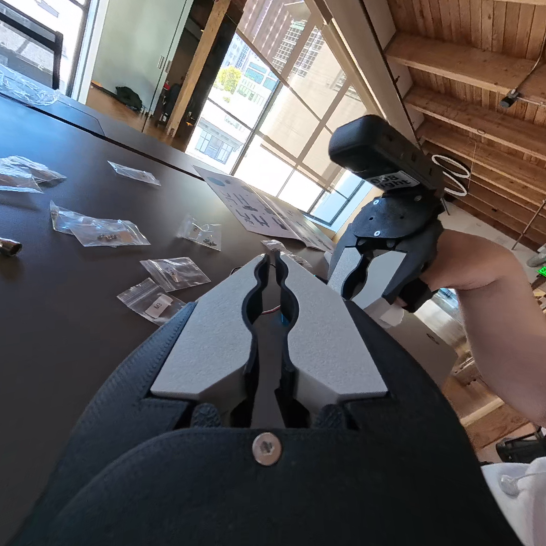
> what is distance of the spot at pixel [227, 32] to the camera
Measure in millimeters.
~2464 millimeters
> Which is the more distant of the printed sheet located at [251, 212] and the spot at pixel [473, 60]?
the spot at pixel [473, 60]
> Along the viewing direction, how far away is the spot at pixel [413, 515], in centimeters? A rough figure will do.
~4 centimeters
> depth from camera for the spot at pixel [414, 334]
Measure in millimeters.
~547 millimeters
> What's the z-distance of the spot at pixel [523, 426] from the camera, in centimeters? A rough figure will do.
~181 centimeters
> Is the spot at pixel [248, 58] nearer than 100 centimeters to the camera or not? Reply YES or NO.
NO
